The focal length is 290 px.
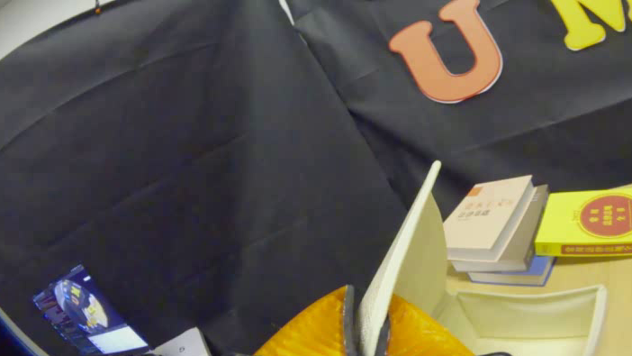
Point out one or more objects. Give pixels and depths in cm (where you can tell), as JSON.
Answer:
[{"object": "yellow book", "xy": [604, 222], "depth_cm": 30.2}, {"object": "open storage box", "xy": [581, 341]}, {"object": "storage box lid", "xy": [410, 251]}, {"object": "laptop", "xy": [186, 346]}]

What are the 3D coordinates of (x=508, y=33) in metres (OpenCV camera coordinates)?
(0.485, -0.433, 0.541)

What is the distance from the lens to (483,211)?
554 mm

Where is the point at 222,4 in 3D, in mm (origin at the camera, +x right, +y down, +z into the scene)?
(-428, -784, 935)

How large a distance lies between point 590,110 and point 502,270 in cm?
52.4

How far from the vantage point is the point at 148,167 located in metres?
0.833

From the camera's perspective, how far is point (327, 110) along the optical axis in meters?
1.037

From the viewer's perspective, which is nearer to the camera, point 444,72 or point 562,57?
point 562,57

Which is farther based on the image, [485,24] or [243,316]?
[243,316]

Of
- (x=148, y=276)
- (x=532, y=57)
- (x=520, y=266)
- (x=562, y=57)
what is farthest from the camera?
(x=148, y=276)

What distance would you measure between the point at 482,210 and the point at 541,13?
602 millimetres

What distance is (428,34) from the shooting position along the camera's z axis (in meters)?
0.721

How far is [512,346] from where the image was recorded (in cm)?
26.9

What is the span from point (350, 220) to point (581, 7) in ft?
3.443

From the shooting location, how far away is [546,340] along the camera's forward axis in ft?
0.759

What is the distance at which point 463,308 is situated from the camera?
1.025ft

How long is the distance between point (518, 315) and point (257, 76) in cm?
105.4

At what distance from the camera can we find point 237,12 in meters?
0.959
